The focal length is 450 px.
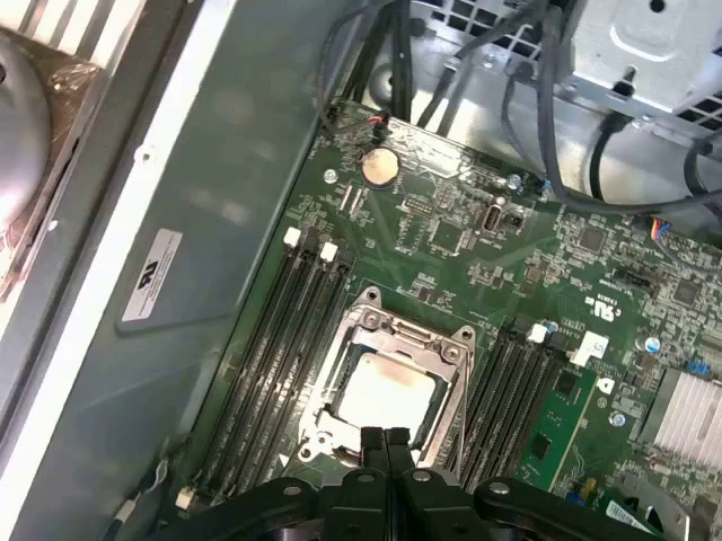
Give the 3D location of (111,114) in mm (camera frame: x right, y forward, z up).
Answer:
(-55, 98, 36)

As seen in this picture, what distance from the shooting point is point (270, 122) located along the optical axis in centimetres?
17.6

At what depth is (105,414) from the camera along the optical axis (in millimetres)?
143

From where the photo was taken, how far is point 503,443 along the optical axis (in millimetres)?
238

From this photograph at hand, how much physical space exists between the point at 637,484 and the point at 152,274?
0.23 m

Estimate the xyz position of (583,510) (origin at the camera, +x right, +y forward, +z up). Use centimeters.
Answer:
(5.0, 9.9, -5.2)

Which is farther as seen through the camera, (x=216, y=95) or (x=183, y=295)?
(x=183, y=295)

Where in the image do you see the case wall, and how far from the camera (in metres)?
[192, 225], 0.150 metres

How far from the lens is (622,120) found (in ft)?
0.81

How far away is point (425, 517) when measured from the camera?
0.09 m

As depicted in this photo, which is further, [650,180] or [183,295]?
[650,180]

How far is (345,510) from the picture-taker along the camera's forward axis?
97 millimetres

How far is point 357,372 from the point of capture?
23.6 centimetres

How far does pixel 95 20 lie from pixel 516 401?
0.34 m

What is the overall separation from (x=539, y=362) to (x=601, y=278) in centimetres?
5.7

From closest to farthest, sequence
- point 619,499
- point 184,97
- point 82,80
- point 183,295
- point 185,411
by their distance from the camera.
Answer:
point 184,97, point 183,295, point 619,499, point 185,411, point 82,80

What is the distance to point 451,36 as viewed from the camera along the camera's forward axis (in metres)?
0.26

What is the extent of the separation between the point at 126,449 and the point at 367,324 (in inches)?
4.85

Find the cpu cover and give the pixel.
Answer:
(372, 329)
